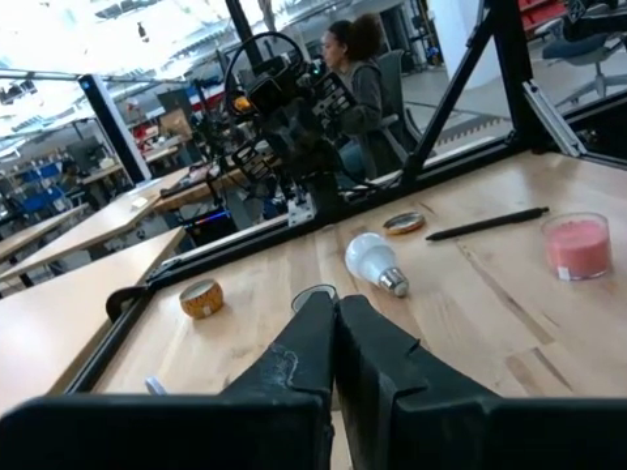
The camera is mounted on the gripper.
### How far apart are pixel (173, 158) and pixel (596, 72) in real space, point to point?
Roughly 3.62 m.

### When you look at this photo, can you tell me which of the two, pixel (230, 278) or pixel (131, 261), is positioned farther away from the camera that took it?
Pixel (131, 261).

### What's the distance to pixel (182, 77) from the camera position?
Roughly 4.61 m.

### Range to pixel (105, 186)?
Roughly 4.39 m.

